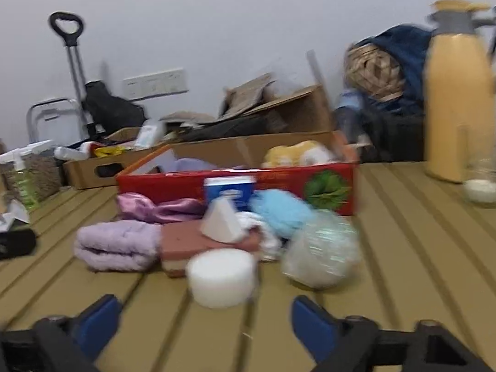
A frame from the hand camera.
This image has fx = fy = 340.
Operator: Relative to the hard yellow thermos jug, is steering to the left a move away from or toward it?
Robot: Away from.
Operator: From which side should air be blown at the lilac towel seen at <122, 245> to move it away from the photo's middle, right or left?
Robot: Right.
